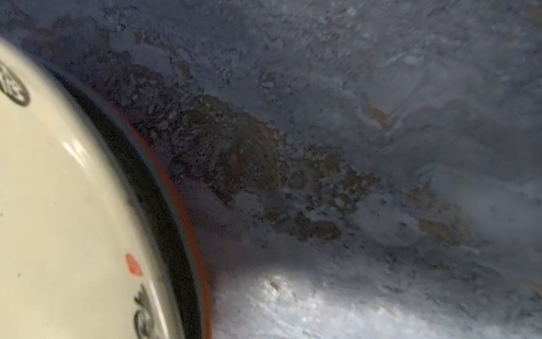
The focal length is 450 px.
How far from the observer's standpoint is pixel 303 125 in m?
0.133

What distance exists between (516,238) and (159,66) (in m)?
0.107

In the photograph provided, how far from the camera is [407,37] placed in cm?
12.4

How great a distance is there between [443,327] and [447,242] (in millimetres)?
23

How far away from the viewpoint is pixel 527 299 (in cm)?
13.3

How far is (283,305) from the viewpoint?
144 millimetres

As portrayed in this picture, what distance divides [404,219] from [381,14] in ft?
0.170

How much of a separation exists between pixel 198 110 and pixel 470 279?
0.086m

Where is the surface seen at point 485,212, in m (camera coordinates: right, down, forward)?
(0.053, 0.010, 0.130)

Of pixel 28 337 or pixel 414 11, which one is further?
pixel 28 337

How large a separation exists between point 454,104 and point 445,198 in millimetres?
23

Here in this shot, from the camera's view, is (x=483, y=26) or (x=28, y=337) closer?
(x=483, y=26)

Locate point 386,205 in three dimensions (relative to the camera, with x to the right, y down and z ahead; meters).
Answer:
(0.030, 0.009, 0.133)

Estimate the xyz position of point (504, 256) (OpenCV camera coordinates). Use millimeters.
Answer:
(58, 21, 131)

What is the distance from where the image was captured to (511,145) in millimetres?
126

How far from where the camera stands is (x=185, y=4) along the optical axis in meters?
0.131

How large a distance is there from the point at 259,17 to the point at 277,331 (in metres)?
0.090

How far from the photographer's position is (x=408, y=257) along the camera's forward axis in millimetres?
135

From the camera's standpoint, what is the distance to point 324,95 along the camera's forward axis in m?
0.130

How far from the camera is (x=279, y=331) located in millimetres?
146
